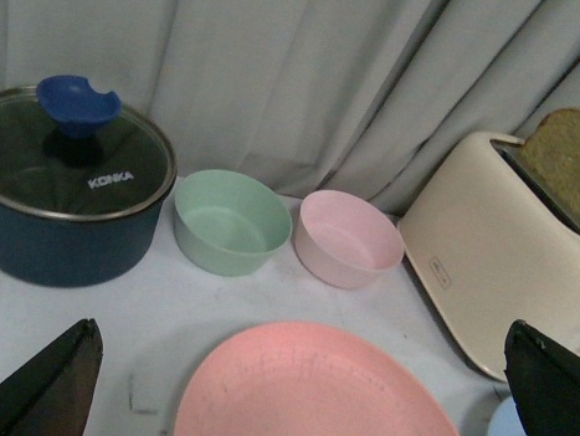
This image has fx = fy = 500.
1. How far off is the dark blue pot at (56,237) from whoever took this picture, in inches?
~13.3 in.
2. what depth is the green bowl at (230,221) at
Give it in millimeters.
~524 mm.
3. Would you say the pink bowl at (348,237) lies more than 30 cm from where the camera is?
Yep.
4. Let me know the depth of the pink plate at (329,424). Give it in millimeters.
~385 mm.
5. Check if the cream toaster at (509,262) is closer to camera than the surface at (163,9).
Nope.
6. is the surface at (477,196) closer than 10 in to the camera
Nope.
